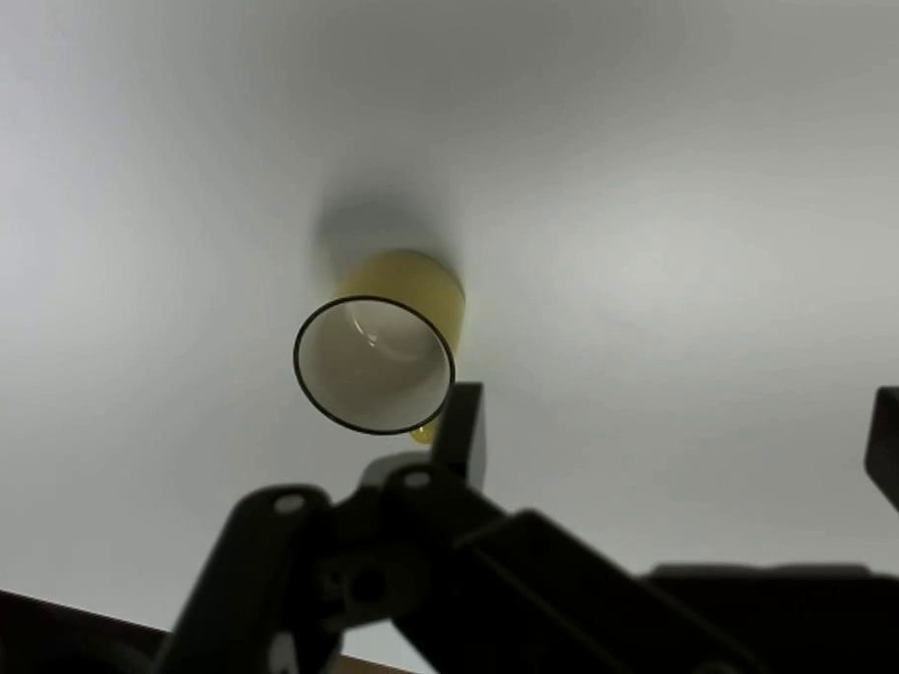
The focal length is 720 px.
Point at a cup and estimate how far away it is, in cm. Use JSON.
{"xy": [379, 338], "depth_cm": 50.2}
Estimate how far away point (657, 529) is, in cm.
59.5
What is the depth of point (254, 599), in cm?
8.8
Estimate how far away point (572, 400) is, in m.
0.533
